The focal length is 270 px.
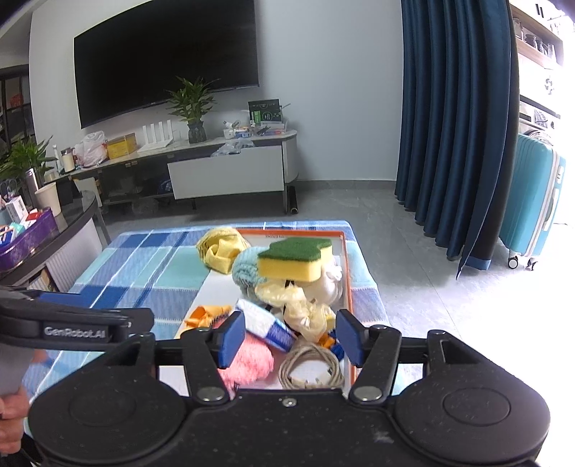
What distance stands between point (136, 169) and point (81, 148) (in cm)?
44.7

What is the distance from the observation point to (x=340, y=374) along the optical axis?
10.32 inches

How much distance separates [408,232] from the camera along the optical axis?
4.304 feet

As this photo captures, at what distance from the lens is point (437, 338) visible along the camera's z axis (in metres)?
0.080

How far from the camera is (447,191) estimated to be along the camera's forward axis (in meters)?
1.040

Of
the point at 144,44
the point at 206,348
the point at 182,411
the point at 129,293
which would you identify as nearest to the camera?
the point at 182,411

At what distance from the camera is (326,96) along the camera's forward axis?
4.794 feet

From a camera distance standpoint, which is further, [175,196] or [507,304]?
[175,196]

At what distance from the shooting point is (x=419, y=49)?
976mm

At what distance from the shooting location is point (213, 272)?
0.447 meters

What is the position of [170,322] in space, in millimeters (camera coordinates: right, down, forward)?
(-173, 103, 354)

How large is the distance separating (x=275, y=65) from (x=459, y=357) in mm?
1746

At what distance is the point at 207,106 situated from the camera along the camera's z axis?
4.447 feet

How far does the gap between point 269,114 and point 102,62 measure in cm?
132.2

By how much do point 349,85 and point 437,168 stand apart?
2.606 feet

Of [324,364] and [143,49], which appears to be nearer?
[324,364]

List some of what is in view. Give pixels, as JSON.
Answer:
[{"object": "coiled cord", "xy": [311, 370]}]

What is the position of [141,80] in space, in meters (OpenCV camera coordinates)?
(-0.964, -1.113, 1.274)
